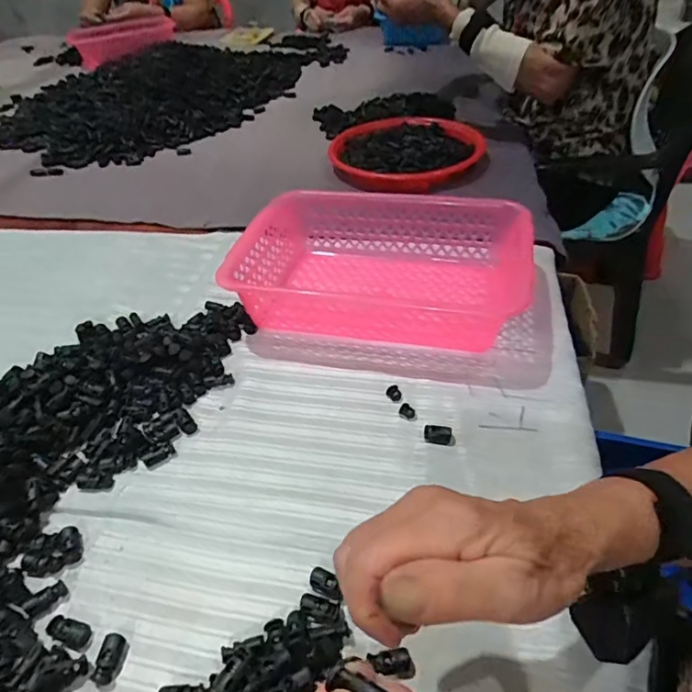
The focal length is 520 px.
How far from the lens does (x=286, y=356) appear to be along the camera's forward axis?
0.530 m

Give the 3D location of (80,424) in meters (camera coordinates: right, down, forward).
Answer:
(-0.236, 0.070, 0.462)

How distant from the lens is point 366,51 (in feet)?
3.460

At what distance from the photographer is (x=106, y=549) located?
1.274 feet

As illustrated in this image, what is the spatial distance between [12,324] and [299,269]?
13.78 inches

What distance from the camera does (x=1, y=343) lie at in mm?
589

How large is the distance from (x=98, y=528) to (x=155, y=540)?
0.047 meters

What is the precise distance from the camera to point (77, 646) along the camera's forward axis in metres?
0.338

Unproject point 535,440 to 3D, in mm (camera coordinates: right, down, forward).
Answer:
(155, 77, 424)

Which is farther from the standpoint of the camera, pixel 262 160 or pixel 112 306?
pixel 262 160

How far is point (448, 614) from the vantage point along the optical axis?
7.45 inches

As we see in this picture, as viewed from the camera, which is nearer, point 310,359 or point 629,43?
point 310,359

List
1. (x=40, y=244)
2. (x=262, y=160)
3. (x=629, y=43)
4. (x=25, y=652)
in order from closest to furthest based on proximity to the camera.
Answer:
1. (x=25, y=652)
2. (x=629, y=43)
3. (x=40, y=244)
4. (x=262, y=160)

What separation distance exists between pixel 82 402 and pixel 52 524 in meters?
0.113

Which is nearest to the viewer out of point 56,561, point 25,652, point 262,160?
point 25,652

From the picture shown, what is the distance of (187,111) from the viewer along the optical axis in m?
0.992

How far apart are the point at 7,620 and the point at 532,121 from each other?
798 mm

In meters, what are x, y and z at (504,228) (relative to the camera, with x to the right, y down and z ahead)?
(0.170, -0.126, 0.559)

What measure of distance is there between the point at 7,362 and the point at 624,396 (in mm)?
969

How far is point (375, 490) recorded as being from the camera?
40.6 centimetres

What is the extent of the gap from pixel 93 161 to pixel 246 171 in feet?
0.886

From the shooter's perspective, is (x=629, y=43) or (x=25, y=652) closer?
(x=25, y=652)

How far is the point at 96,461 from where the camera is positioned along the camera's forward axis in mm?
437
